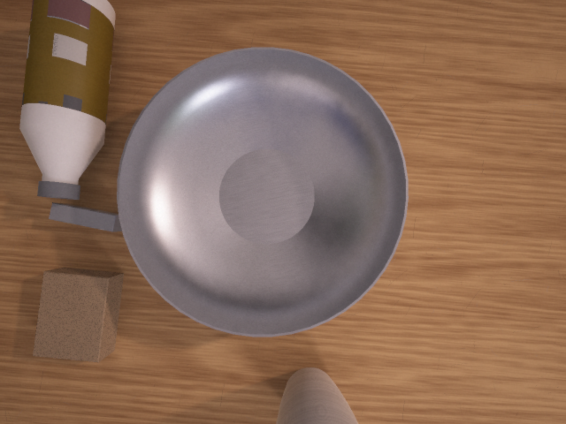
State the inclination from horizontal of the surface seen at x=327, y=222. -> Approximately 20°
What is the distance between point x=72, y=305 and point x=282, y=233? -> Approximately 20.2 centimetres
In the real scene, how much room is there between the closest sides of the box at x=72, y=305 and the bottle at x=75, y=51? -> Approximately 6.8 centimetres
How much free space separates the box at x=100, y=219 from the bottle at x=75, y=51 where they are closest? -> Approximately 0.4 centimetres
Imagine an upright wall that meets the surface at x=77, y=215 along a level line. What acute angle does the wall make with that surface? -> Approximately 90°
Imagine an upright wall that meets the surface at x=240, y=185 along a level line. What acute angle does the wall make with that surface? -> Approximately 90°
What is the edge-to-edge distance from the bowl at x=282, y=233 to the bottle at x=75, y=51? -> Approximately 4.8 centimetres
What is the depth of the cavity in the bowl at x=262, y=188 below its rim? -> Approximately 6.0 centimetres
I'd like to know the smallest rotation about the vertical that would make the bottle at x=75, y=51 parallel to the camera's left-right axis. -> Approximately 86°
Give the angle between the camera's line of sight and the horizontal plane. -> Approximately 88°
